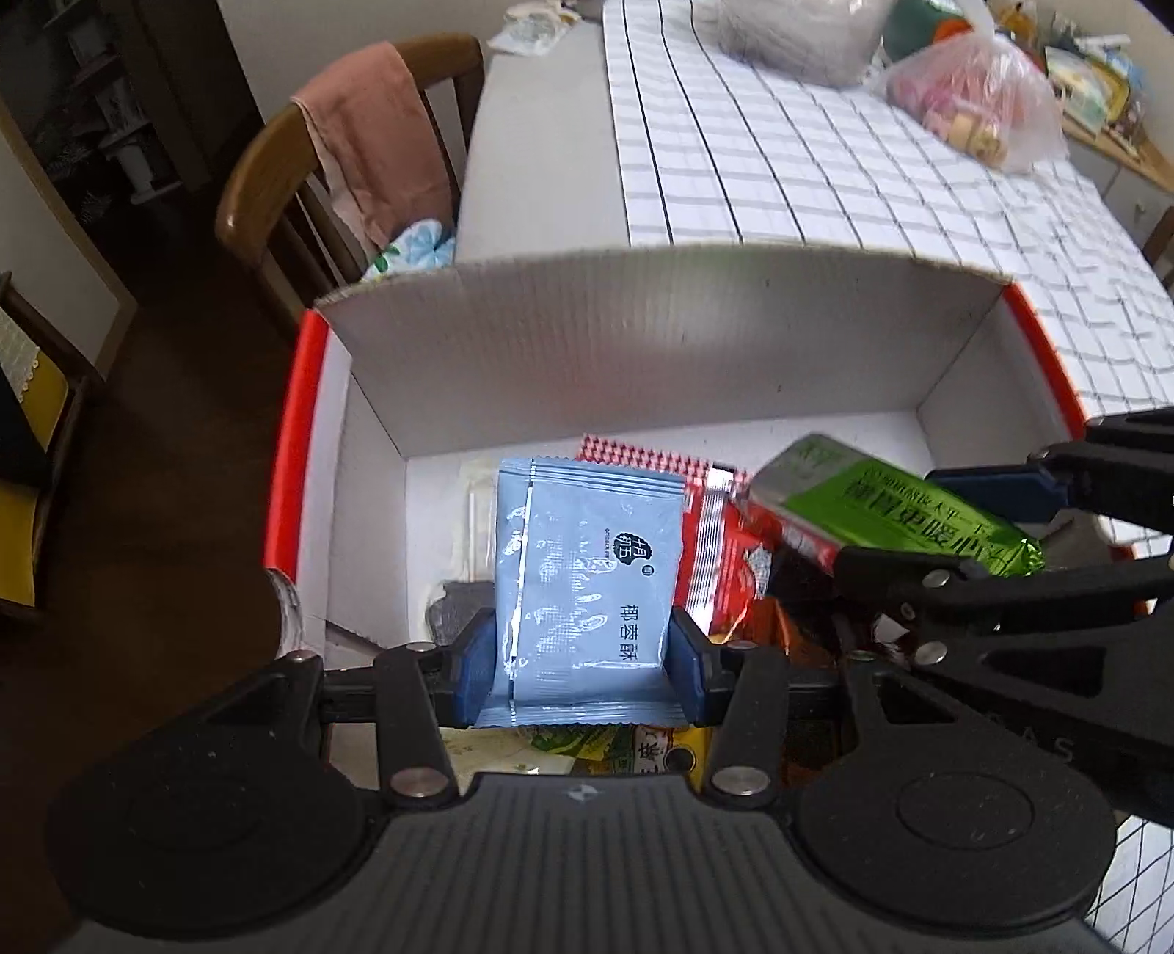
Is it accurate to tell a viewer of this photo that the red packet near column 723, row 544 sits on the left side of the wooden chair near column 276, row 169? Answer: no
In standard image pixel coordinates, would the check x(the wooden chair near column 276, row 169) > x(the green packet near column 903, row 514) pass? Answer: no
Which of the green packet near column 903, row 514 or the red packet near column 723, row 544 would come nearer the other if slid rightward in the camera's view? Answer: the red packet
